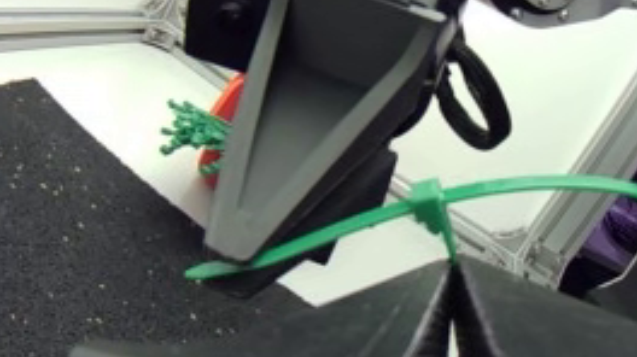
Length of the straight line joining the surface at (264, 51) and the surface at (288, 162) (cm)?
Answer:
About 3.2 cm.
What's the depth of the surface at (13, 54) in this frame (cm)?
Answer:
Depth: 58.7 cm.
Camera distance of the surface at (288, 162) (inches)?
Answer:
5.2 in, roughly.
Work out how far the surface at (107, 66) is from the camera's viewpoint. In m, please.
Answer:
Roughly 0.703 m.
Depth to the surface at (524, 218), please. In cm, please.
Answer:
Its depth is about 79.9 cm.
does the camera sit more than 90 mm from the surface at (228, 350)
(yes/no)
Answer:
no
